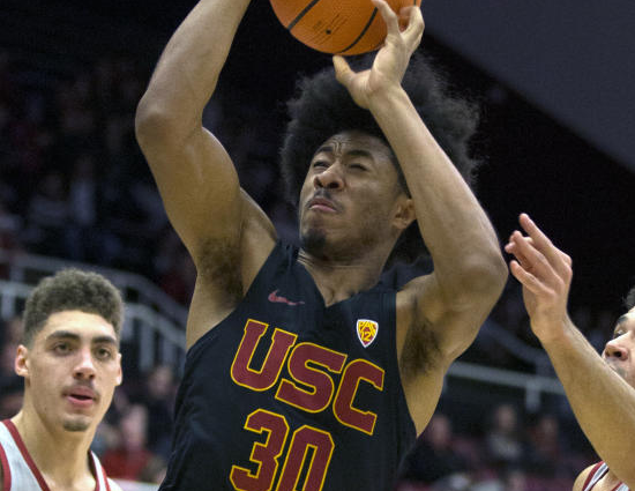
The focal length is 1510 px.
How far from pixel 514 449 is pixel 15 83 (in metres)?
6.67

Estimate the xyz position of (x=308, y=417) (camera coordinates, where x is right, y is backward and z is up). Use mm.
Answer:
(-20, -3503, -400)

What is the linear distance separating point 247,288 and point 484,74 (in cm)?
1612

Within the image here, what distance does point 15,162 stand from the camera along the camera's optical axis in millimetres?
14704

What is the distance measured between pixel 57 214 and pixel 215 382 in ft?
36.3

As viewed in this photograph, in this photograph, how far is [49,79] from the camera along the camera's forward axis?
666 inches

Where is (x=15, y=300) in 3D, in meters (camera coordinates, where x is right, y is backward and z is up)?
(-2.40, -11.96, -0.44)

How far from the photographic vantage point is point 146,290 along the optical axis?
13.5 metres

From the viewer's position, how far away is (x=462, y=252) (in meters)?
3.56

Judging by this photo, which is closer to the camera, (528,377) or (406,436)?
(406,436)

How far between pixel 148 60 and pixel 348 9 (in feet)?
47.7

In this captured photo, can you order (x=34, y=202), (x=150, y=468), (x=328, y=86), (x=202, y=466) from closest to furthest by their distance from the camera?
(x=202, y=466), (x=328, y=86), (x=150, y=468), (x=34, y=202)

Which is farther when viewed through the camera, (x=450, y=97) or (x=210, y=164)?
(x=450, y=97)

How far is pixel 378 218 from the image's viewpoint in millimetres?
3817

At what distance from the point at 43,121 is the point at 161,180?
1262 cm

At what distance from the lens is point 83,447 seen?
4.79 metres

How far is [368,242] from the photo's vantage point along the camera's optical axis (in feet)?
12.5

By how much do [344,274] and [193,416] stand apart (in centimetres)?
56

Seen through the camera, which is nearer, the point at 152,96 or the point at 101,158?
the point at 152,96

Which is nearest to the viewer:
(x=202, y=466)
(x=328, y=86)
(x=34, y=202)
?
(x=202, y=466)

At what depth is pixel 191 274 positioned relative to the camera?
14865 mm

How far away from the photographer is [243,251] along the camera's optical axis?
12.2ft

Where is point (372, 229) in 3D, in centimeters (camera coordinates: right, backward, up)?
(14, -382, 4)
